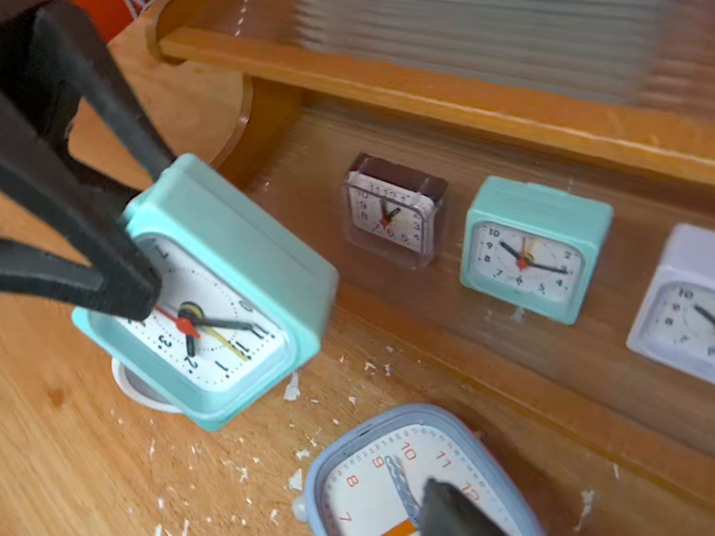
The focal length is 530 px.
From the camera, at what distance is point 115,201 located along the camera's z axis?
147mm

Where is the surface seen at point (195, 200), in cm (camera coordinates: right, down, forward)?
(-4.2, -1.6, 13.2)

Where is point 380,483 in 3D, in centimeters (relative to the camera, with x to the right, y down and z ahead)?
(0.7, 10.1, 29.7)

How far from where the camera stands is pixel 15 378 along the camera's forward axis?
366 mm

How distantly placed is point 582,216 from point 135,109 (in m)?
0.240

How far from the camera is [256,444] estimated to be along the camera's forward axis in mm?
335

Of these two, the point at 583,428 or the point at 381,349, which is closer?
the point at 583,428

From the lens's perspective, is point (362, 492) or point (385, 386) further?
point (385, 386)

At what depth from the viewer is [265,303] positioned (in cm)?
13.3

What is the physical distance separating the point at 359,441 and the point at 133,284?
19.9 centimetres

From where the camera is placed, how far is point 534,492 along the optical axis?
318 millimetres

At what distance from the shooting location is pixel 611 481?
0.322 meters

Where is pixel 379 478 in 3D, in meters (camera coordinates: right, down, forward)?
(0.006, 0.099, 0.298)

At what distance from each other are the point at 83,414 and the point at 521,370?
0.280 metres

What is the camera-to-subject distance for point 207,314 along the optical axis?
0.140 m

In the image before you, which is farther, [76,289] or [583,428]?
[583,428]

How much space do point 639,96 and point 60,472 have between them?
0.368 meters

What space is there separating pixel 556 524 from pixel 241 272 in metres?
0.242

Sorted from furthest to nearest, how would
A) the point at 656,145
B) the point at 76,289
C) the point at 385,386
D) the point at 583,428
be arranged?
the point at 385,386, the point at 583,428, the point at 656,145, the point at 76,289

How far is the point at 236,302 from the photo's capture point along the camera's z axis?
137mm

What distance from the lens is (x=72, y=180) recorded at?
0.381 feet

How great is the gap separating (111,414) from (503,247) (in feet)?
0.876

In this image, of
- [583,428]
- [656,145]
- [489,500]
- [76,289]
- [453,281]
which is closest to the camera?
[76,289]
